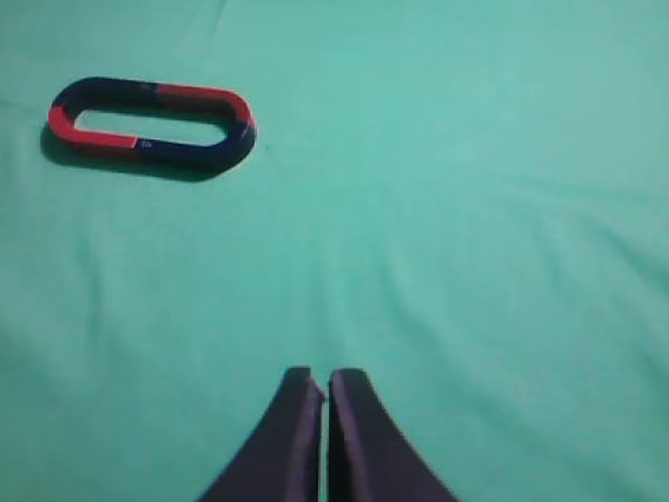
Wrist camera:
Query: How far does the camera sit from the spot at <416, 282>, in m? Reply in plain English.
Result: The camera sees the spot at <416, 282> at a depth of 0.438 meters.
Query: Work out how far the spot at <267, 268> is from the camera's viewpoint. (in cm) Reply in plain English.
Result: The spot at <267, 268> lies at roughly 45.4 centimeters from the camera.
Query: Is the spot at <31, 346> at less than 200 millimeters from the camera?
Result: no
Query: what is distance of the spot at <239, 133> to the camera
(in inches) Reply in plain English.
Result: Looking through the camera, the spot at <239, 133> is about 18.9 inches away.
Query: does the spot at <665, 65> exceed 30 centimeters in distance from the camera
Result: yes
